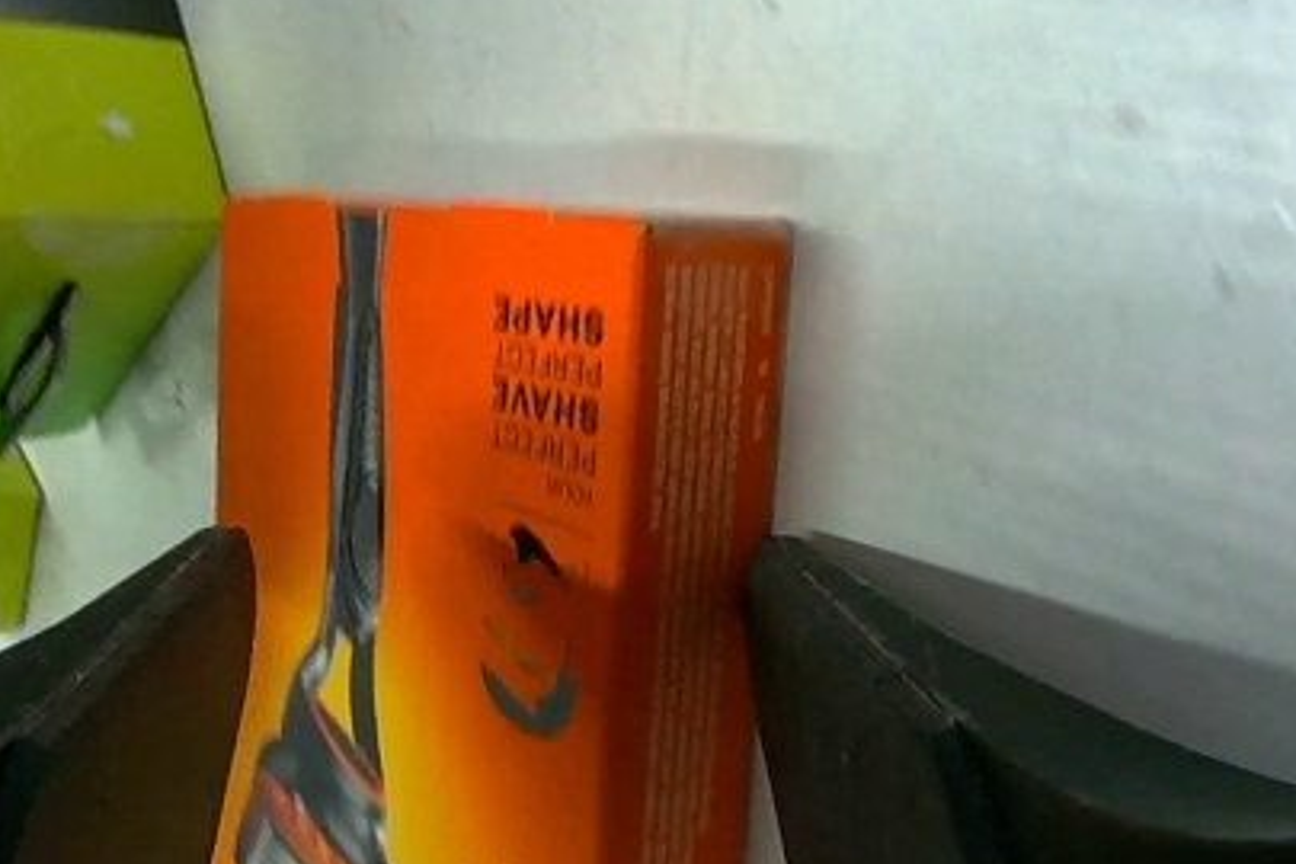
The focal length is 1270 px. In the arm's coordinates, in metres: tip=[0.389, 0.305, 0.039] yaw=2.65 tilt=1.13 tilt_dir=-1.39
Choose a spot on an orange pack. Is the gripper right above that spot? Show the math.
Orange pack: pixel (500, 414)
Where the gripper would land: (505, 532)
Error right in the picture ≈ -0.001 m
Error up in the picture ≈ 0.014 m
Picture right, in the arm's axes = (cos(yaw), sin(yaw)) = (cos(2.65), sin(2.65)) = (-0.882, 0.472)
Picture up, in the arm's axes = (-sin(yaw), cos(yaw)) = (-0.472, -0.882)
Move = error right · picture right + error up · picture up = -0.001 · (-0.882, 0.472) + 0.014 · (-0.472, -0.882) = (-0.006, -0.013) m
New position = tip + move = (0.389, 0.305) + (-0.006, -0.013) = (0.383, 0.292) m
Distance to move = √((-0.006)² + (-0.013)²) = 0.014 m
Lined up (within 0.02 m)? 0.014 < 0.02, so yes
